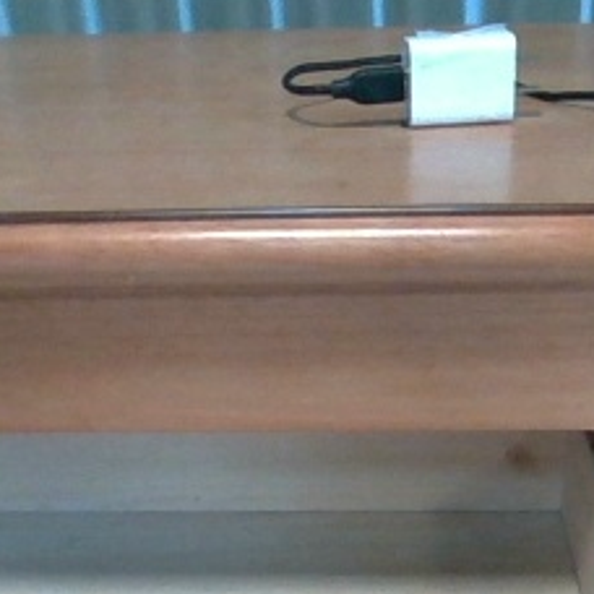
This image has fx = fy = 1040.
Question: With the gripper opened to 60 millimetres, will the white charger block fit between the fingers? Reply YES or NO.
Answer: YES

